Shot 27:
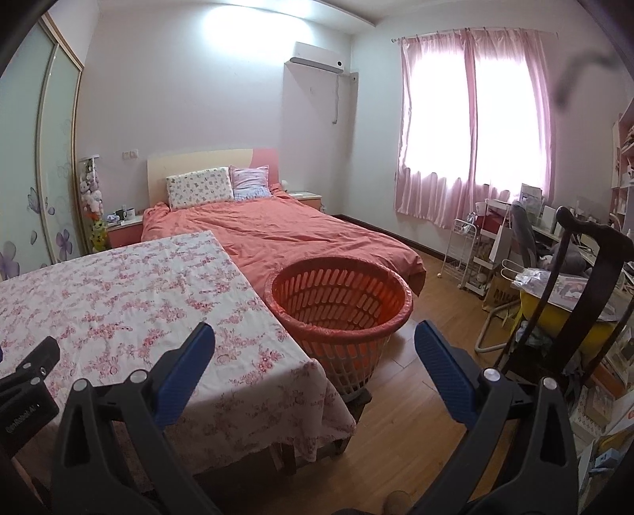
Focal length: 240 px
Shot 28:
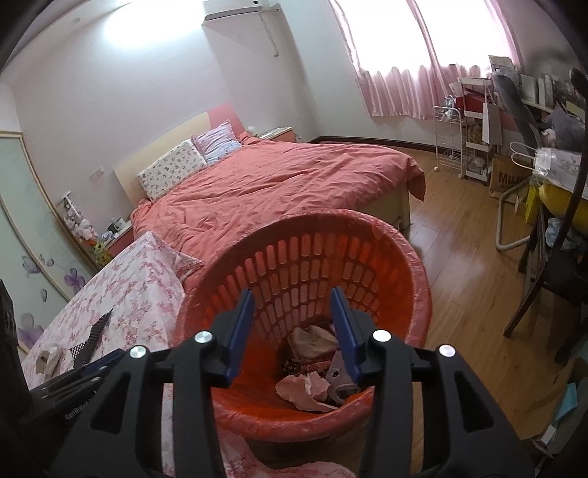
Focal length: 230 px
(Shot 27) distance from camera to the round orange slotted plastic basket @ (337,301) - 61.6 cm.
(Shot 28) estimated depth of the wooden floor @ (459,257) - 94.9 cm.
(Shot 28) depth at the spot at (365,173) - 90.1 cm.
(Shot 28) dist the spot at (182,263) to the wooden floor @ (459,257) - 126.0 cm.
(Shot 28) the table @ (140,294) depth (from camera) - 29.3 cm.
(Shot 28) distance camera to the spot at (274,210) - 87.4 cm.
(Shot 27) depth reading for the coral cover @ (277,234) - 150.3 cm.
